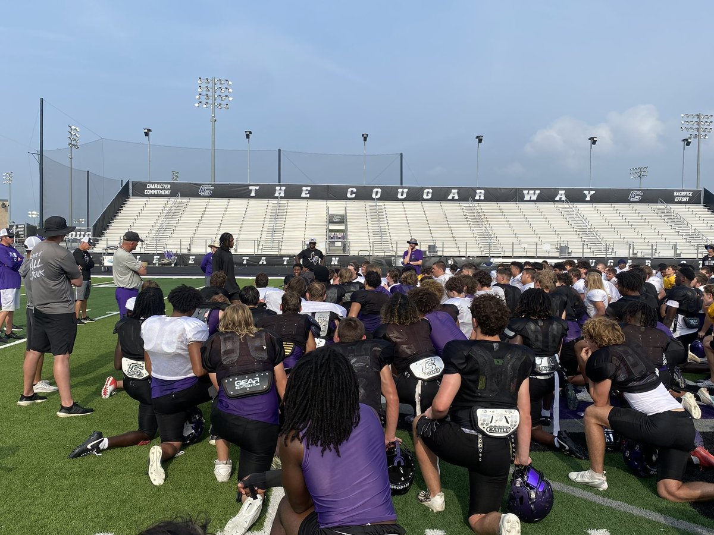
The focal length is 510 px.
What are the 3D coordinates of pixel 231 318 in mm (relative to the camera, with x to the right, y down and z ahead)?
(-916, 376, 3732)

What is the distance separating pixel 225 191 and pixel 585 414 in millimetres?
38982

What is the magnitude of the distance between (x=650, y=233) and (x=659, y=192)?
6.60m

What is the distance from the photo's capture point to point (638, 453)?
13.9 feet

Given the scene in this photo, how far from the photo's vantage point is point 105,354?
28.6 feet

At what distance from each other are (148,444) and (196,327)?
57.0 inches

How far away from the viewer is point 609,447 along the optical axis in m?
4.83

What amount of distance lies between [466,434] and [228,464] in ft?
6.58

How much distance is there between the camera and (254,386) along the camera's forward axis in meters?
3.60

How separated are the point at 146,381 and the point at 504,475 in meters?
3.30

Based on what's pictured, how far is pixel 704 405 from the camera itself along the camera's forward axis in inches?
239

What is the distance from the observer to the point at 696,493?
364 centimetres

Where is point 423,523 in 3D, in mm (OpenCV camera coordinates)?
(459, 1757, 3500)

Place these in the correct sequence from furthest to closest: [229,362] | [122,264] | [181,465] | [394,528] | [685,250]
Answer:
[685,250] → [122,264] → [181,465] → [229,362] → [394,528]

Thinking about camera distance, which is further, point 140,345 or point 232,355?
point 140,345

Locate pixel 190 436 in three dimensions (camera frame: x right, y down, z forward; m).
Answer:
(-1.56, 1.59, 4.79)

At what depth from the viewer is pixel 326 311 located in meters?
5.84

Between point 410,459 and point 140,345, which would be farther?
point 140,345

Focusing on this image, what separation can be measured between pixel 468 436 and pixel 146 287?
11.8 ft

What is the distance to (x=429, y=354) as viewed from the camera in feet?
14.1

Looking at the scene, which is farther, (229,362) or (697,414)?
(697,414)

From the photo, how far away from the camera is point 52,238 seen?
5516mm

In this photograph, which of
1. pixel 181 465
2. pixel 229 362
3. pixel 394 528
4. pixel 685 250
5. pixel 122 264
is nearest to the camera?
pixel 394 528
